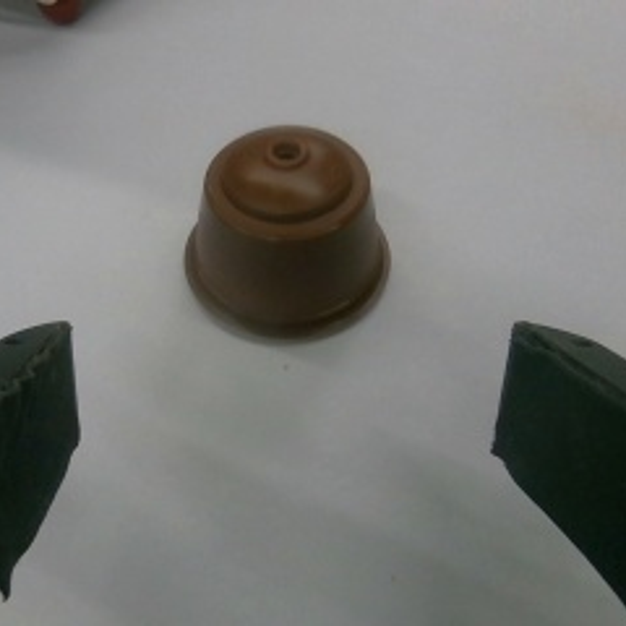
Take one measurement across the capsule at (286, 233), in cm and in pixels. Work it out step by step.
Real size ≈ 4.8 cm
Opposite edges: (286, 126), (286, 332)
Size in the image = 332 − 126 = 206 px
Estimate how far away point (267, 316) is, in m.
0.135
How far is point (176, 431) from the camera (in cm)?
12.9
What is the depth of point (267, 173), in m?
0.122
